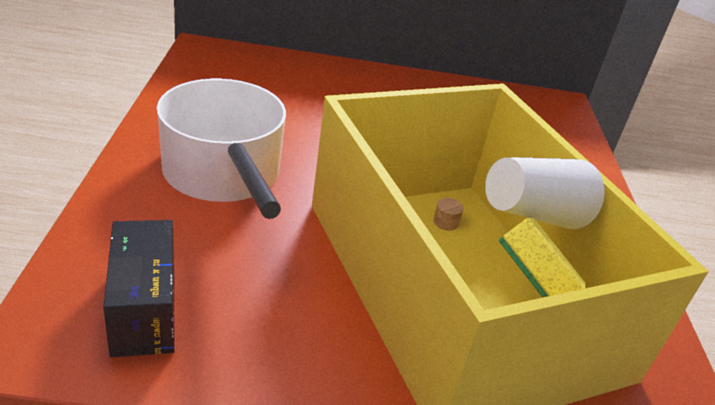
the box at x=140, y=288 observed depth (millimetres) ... 662
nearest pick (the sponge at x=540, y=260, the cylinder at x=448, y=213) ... sponge
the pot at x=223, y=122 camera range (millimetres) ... 1017
